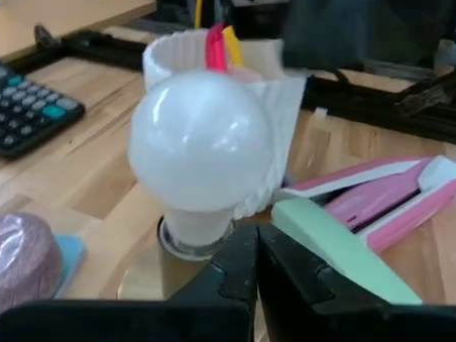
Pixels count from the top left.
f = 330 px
Input: Depth comparison between the spot at [134, 243] and the lightbulb located at [203, 145]: which is farther?
Output: The spot at [134, 243]
Input: Is the distance from the camera to the spot at [371, 260] smaller than the distance from the camera to the spot at [199, 183]? True or false?
Output: False
Input: Could you estimate how far the spot at [194, 104] is from the camera?
Output: 11.4 cm
Input: What depth would a depth sensor at the camera report for the spot at [107, 234]?
Output: 25.0 cm
Input: What's the as-the-crow-flies distance from the lightbulb located at [203, 145] to the spot at [194, 104]?
Output: 1.5 cm
Input: Can you tell if the spot at [186, 96] is more than 5 cm away from the camera? True or false?
Output: True
Input: What is the distance between the spot at [431, 36] and the spot at [371, 260], measured point to point?
Output: 12.1 cm
Input: The spot at [431, 36]: more than 28 cm from the lens or not? True or false?
Output: False
